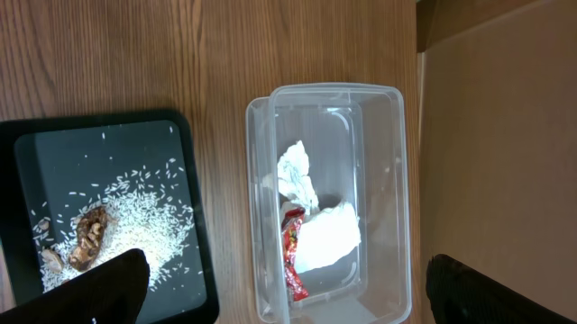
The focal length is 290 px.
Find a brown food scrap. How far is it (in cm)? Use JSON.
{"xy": [88, 236], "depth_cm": 31.6}
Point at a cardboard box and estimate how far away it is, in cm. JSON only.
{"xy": [505, 135], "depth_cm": 43.4}
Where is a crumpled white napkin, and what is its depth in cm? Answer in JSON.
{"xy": [329, 236], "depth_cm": 41.7}
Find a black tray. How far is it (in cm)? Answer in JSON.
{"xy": [26, 154], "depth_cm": 30.8}
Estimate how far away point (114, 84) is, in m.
0.341
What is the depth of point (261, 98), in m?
0.399
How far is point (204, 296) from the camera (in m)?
0.389
